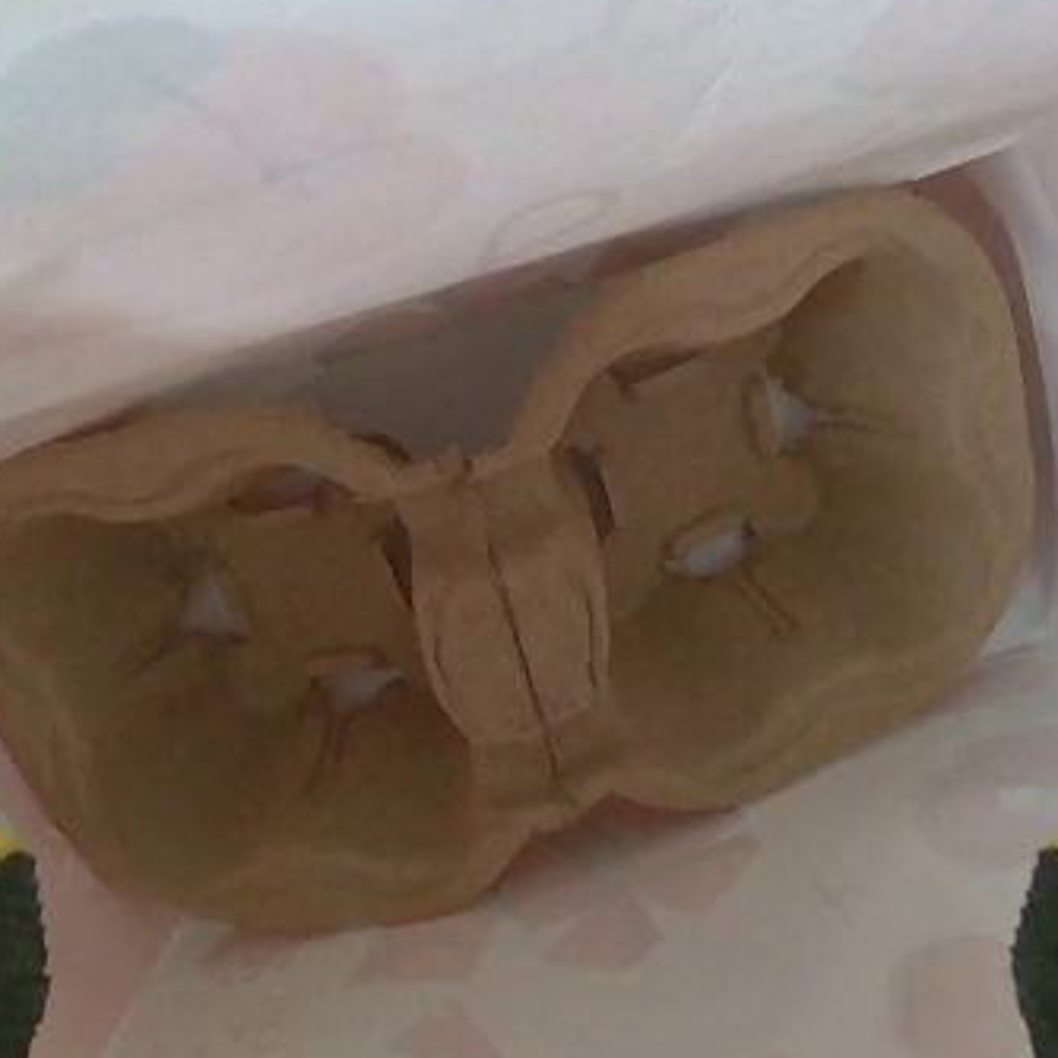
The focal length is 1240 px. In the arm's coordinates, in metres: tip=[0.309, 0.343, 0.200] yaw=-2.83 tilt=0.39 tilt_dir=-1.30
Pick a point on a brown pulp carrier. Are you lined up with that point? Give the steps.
Brown pulp carrier: at (483, 625)
Spot straight below the gripper: (514, 584)
Gap right in the picture ≈ -0.006 m
Gap up in the picture ≈ -0.008 m
Picture right, in the arm's axes = (cos(yaw), sin(yaw)) = (cos(-2.83), sin(-2.83)) = (-0.952, -0.307)
Picture up, in the arm's axes = (-sin(yaw), cos(yaw)) = (0.307, -0.952)
Move = gap right × picture right + gap up × picture up = -0.006 × (-0.952, -0.307) + (-0.008) × (0.307, -0.952) = (0.003, 0.009) m
Target = tip + move = (0.309, 0.343) + (0.003, 0.009) = (0.312, 0.352) m
Length of the move = √(0.003² + 0.009²) = 0.009 m
Lined up (within 0.02 m)? 0.009 < 0.02, so yes
